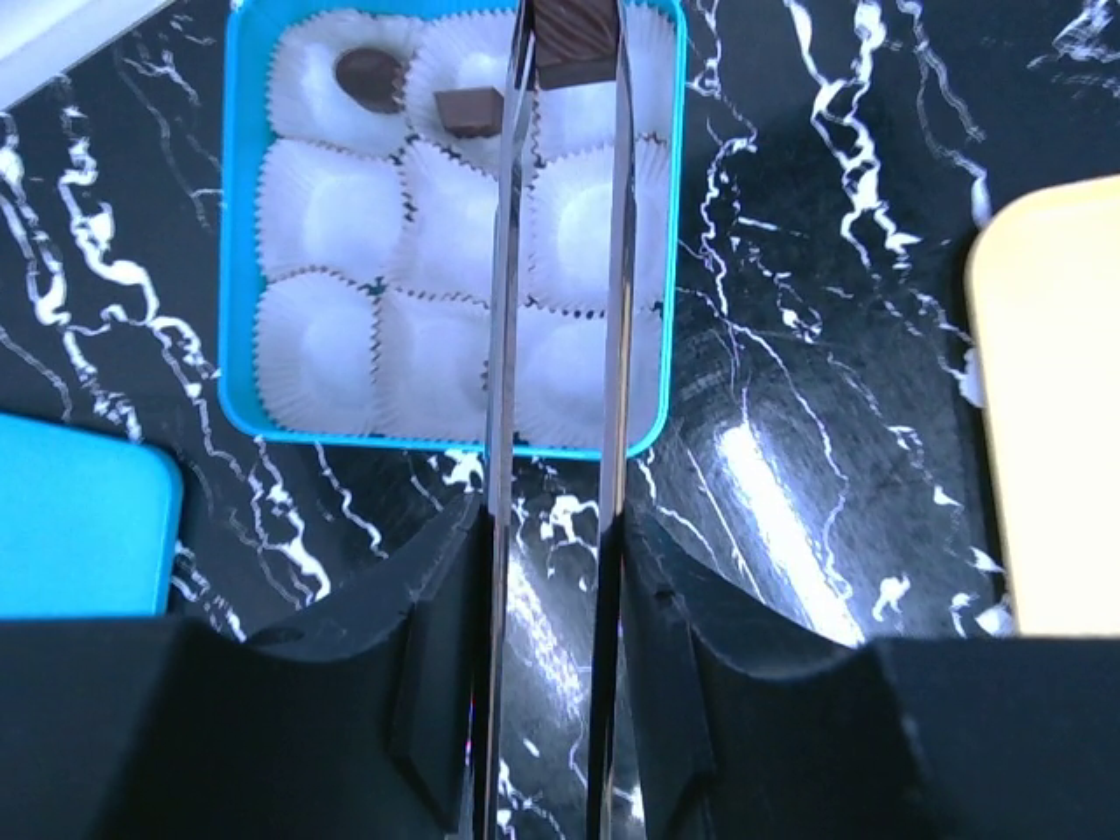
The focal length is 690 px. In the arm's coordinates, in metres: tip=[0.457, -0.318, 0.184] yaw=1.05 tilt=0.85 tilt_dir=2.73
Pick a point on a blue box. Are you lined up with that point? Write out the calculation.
Blue box: at (237, 263)
Where the gripper would land, going straight down: (599, 460)
Error right in the picture: about -0.154 m
Error up in the picture: about 0.084 m
Picture right, in the arm's axes = (cos(yaw), sin(yaw)) = (cos(1.05), sin(1.05)) = (0.498, 0.867)
Picture up, in the arm's axes = (-sin(yaw), cos(yaw)) = (-0.867, 0.498)
Move = error right * picture right + error up * picture up = -0.154 * (0.498, 0.867) + 0.084 * (-0.867, 0.498) = (-0.150, -0.092) m
Goal = tip + move = (0.457, -0.318) + (-0.150, -0.092) = (0.307, -0.410) m
Length of the move = sqrt((-0.150)^2 + (-0.092)^2) = 0.176 m
Lined up (within 0.02 m)? 0.176 >= 0.02, so no
